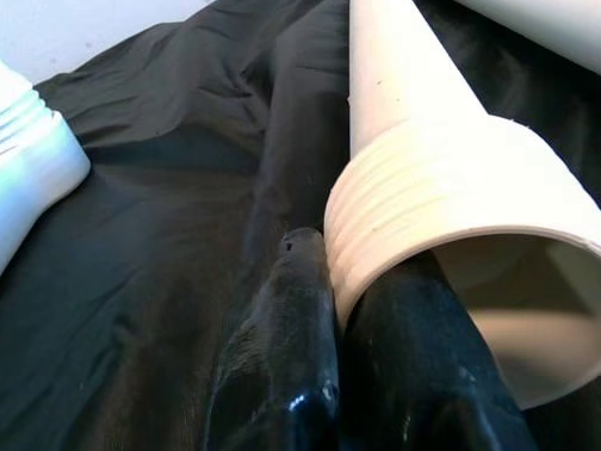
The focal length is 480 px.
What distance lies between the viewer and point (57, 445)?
147mm

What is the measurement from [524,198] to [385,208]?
0.062 ft

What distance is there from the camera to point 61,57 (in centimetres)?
64.6

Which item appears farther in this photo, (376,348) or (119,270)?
(119,270)

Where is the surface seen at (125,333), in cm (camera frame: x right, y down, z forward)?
(-6.2, 3.8, 17.1)

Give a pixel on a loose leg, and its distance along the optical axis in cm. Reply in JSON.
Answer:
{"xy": [439, 180], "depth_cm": 6.9}

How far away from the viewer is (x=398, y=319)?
0.062m

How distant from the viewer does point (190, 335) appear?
0.160 meters

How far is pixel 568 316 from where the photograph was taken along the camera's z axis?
3.27 inches

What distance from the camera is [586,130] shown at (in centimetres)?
16.8

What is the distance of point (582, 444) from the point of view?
0.089 m

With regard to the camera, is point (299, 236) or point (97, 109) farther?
point (97, 109)

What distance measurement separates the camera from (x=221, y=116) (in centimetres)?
27.5

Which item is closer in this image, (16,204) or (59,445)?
(59,445)

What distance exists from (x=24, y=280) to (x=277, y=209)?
0.473 ft

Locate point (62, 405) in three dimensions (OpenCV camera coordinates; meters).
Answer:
(-0.079, 0.059, 0.160)

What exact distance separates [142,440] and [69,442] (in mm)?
27
